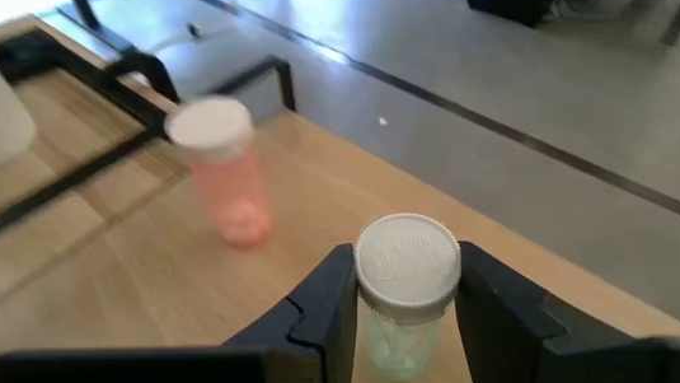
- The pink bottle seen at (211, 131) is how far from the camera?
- 5 inches
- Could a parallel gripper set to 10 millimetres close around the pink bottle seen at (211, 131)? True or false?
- False
